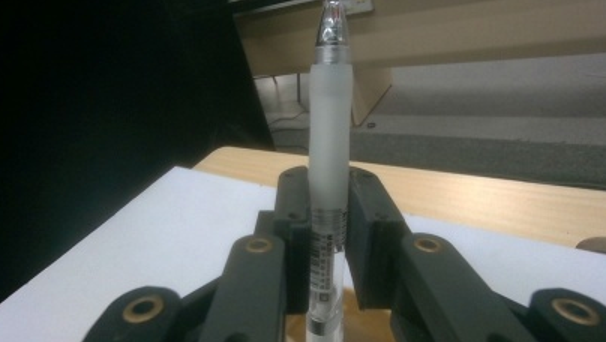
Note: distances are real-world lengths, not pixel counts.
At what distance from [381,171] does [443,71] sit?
6.796ft

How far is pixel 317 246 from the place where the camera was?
3.56 inches

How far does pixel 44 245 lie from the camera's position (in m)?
0.776

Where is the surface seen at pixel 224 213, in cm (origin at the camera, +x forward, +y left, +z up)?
(40.2, 9.8, -5.3)

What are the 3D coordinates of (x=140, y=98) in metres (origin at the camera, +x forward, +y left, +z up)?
(0.941, 0.477, 0.213)

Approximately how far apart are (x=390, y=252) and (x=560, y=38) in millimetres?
1539

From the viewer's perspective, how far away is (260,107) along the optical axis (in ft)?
4.584

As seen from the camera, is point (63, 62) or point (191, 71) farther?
point (191, 71)

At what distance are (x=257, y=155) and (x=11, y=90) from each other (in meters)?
0.605

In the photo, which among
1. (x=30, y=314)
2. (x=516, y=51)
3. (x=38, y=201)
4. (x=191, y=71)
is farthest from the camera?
(x=516, y=51)

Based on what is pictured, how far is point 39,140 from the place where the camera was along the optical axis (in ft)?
2.444

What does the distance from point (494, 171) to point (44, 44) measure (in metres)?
1.525

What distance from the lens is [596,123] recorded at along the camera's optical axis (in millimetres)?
1402

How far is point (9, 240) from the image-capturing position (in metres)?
0.720

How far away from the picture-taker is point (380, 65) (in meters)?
1.543

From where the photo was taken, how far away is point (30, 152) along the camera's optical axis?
2.405ft

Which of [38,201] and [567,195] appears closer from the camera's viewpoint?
[567,195]

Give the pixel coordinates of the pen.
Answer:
(329, 126)
